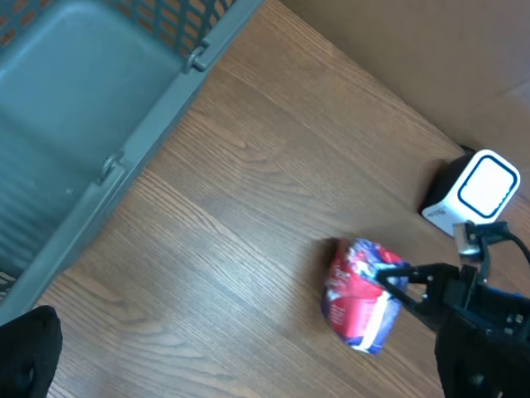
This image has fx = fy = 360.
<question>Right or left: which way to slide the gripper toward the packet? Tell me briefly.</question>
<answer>Right, that's it.</answer>
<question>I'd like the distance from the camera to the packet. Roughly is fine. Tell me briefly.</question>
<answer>Roughly 45 centimeters from the viewpoint.</answer>
